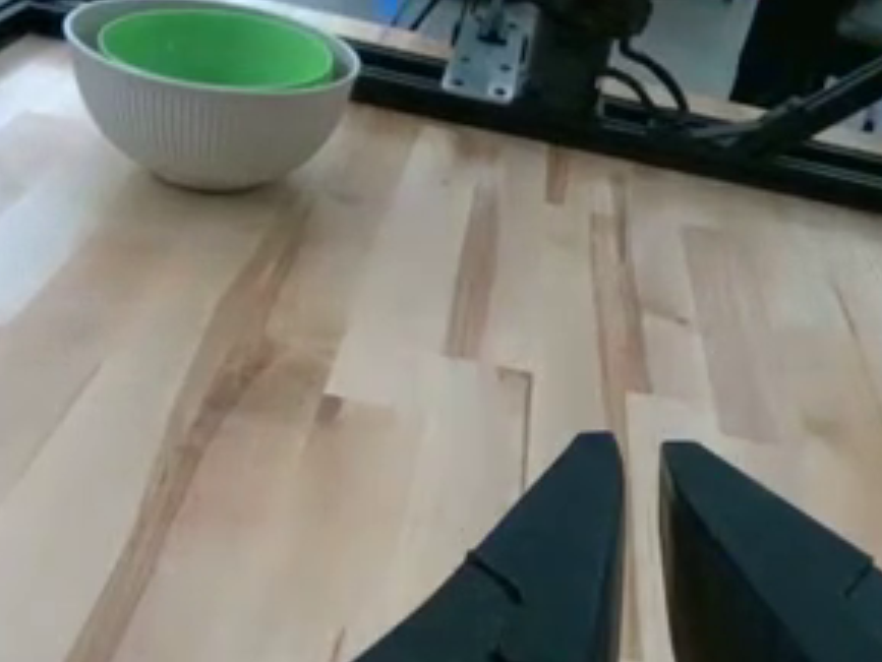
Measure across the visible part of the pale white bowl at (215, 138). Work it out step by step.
Real size ~ 12.8 cm
Edge pixels: (74, 69), (338, 122)
Size in pixels = sqrt((338 - 74)**2 + (122 - 69)**2) = 269 px
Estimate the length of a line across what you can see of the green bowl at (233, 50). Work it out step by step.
Real size ~ 12.3 cm
Edge pixels: (102, 33), (332, 62)
Size in pixels = sqrt((332 - 102)**2 + (62 - 33)**2) = 232 px
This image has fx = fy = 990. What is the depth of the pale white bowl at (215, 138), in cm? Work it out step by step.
Depth = focal length * real size / size in pixels = 990 * 12.8 / 269 = 47.1 cm
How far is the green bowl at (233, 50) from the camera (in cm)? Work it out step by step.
Depth = focal length * real size / size in pixels = 990 * 12.3 / 232 = 52.5 cm
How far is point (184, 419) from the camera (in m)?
0.382
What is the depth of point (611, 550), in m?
0.079
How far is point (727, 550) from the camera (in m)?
0.079
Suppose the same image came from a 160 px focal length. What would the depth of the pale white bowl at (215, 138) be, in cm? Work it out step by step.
Depth = focal length * real size / size in pixels = 160 * 12.8 / 269 = 7.6 cm
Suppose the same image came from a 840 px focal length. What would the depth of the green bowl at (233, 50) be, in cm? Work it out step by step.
Depth = focal length * real size / size in pixels = 840 * 12.3 / 232 = 44.5 cm
